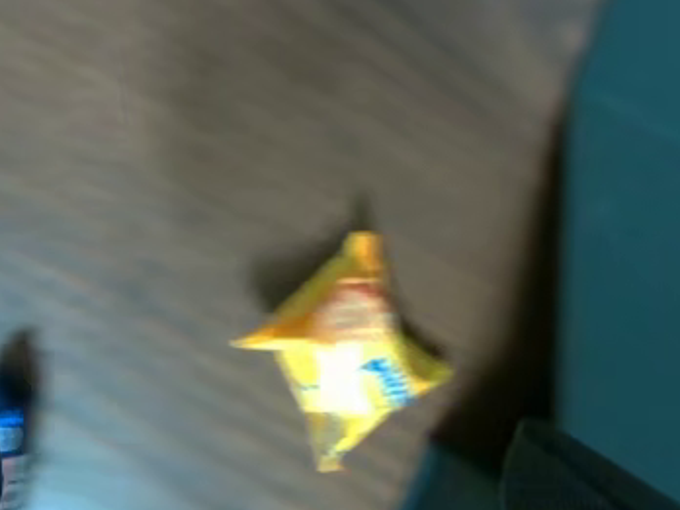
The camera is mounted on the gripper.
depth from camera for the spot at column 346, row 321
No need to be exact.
23 cm

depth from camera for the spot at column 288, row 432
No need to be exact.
26 cm

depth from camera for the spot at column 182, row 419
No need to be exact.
24 cm

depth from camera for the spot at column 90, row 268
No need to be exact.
23 cm

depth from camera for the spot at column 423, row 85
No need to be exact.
27 cm

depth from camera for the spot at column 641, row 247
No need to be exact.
27 cm

